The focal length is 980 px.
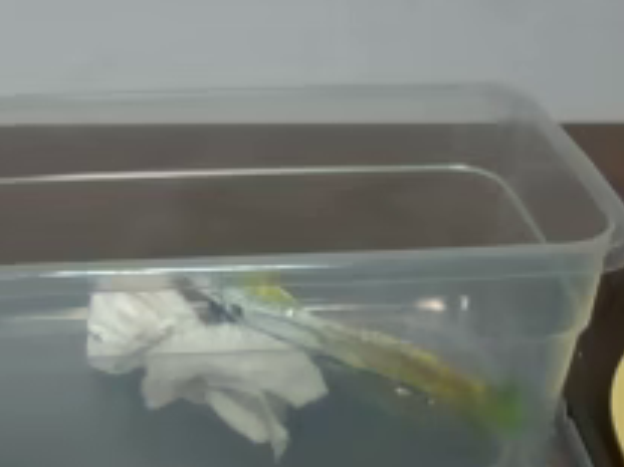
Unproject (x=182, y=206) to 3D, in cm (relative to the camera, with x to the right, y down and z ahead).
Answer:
(-5.2, -1.0, 38.6)

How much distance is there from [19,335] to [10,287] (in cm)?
1.8

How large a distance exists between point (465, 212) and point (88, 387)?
17.3 centimetres

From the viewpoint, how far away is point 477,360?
0.296m

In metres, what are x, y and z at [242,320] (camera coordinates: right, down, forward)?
(-0.020, 0.025, 0.272)

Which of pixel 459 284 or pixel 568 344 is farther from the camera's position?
pixel 568 344

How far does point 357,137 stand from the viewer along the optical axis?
1.249 feet

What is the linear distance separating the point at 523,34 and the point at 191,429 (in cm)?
37.7

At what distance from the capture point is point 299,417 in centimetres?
29.8

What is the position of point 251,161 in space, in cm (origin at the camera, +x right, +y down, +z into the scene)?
(-2.4, -2.7, 38.1)

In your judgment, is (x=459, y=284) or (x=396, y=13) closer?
(x=459, y=284)

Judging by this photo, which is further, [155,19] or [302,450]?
[155,19]

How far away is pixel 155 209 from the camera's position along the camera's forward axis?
1.265 ft

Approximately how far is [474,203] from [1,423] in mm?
197

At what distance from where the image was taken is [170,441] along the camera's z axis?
11.62 inches

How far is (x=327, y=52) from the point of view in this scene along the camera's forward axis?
587mm

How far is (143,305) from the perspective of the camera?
10.39 inches

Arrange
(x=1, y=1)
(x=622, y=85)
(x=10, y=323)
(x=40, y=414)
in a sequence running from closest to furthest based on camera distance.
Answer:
(x=10, y=323) < (x=40, y=414) < (x=1, y=1) < (x=622, y=85)

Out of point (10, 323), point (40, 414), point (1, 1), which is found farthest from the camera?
point (1, 1)

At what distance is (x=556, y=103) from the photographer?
611 mm

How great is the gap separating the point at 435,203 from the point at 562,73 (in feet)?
0.812

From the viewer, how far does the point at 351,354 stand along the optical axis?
11.28 inches

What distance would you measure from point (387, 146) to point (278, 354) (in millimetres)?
126
